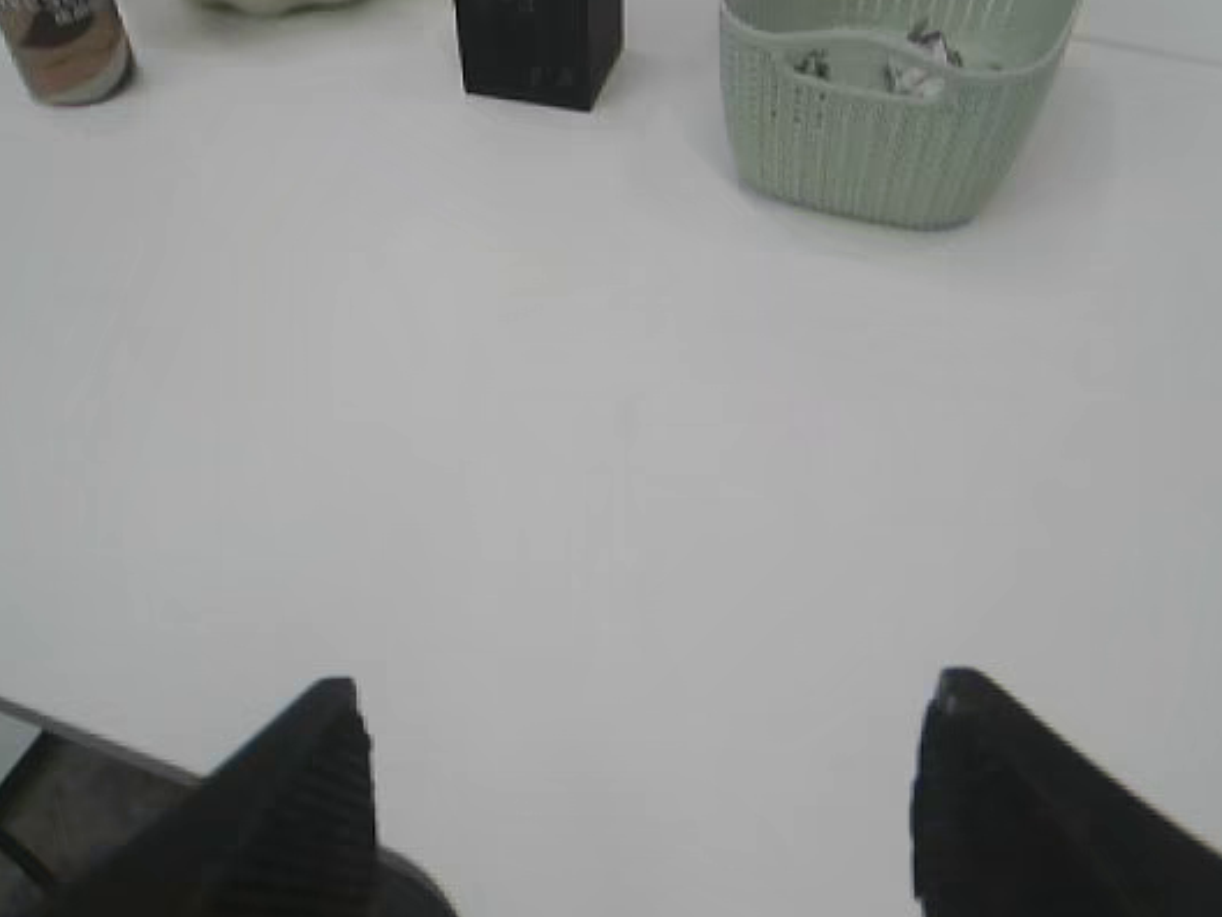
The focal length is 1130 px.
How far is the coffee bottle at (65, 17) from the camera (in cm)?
54.6
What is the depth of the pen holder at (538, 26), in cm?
62.6
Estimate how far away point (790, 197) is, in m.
0.55
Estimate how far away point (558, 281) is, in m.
0.52
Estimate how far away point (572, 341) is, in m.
0.49
